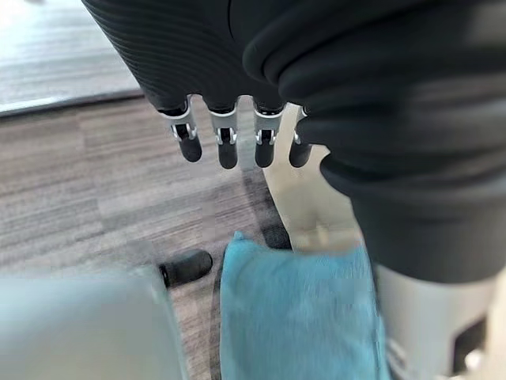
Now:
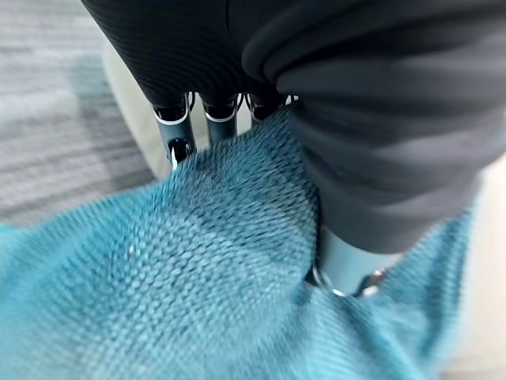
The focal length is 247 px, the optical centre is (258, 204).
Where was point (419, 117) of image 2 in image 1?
on the gripper
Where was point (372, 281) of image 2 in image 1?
on the gripper
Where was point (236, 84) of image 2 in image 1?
on the gripper
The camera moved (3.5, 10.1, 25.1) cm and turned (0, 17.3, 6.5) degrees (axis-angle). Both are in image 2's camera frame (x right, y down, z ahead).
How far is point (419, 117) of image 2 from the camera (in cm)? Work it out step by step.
Same point in image 1: it moves with the camera, so can't triangulate
Depth by eye ≈ 5.1 cm
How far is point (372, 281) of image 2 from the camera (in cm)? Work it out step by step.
Same point in image 1: it moves with the camera, so can't triangulate
Depth by eye ≈ 10.0 cm
